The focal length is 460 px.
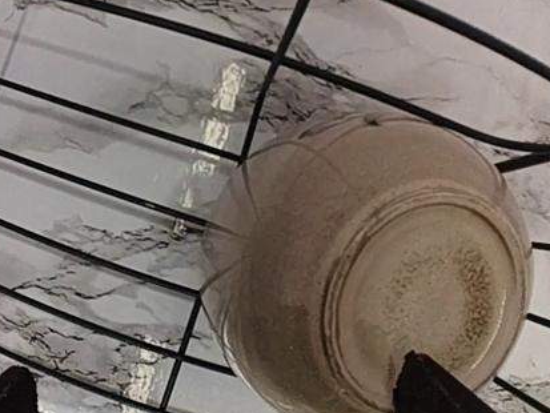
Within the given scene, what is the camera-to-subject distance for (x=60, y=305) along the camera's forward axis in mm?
182

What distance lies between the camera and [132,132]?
184 mm

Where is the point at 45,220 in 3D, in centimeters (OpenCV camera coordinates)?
(-9.7, 0.7, 18.0)

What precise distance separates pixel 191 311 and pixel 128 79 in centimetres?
10.2

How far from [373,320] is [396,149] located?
0.144 feet

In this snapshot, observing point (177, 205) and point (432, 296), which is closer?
point (432, 296)

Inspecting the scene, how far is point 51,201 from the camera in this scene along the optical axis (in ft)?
0.590

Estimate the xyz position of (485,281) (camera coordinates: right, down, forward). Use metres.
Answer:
(0.056, 0.021, 0.113)

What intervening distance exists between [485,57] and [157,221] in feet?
0.572

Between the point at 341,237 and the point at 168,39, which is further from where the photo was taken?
the point at 168,39

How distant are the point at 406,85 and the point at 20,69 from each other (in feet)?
0.576

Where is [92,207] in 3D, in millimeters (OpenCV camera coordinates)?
(-76, 1, 182)

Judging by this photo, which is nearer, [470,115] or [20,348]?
[20,348]

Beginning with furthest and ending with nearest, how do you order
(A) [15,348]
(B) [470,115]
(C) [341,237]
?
(B) [470,115] → (A) [15,348] → (C) [341,237]

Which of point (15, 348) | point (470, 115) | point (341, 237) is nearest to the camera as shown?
point (341, 237)

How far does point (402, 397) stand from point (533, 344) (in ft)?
0.533

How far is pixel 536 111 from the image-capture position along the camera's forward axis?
0.210 metres

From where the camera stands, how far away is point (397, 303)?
0.360 ft

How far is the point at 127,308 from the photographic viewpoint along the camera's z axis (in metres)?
0.186

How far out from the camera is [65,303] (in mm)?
182

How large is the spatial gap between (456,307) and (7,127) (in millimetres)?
186

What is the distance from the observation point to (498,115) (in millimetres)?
207

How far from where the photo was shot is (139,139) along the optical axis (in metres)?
0.184
